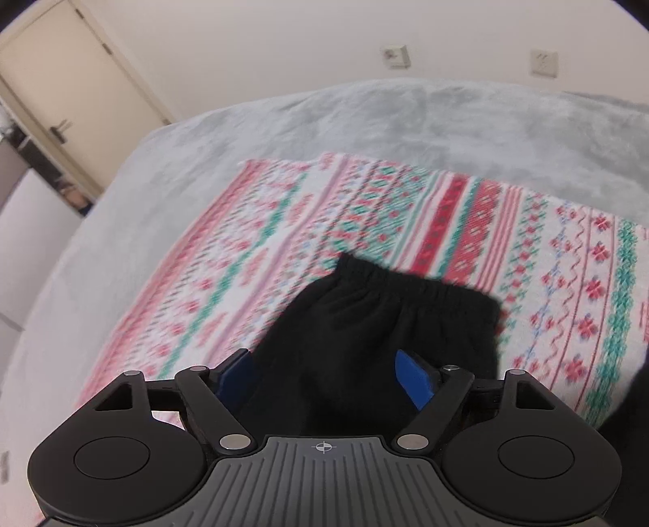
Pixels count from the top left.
**Question:** How far is the patterned cloth at <252, 259> beyond the pants at <377, 324> as seen from the camera? In centimeters, please. Round it.
**Answer:** 9

**Question:** How far is the spot at pixel <261, 122> beyond the spot at pixel <280, 342> as seen from the camera? In centimeters, please. Round it.
**Answer:** 26

**Question:** How far is the spot at pixel <263, 101> beyond the spot at pixel <334, 315> as seen from the camera? In centimeters, please. Round it.
**Answer:** 32

**Question:** How far is the spot at pixel <227, 89> beyond the spot at pixel <430, 244> as seen from the camera? In centimeters, please. Round it.
**Answer:** 114

**Question:** I need the actual distance from the patterned cloth at <252, 259> to the pants at <377, 324>, not the on-screen one. In centimeters, please. Round it.
**Answer:** 14

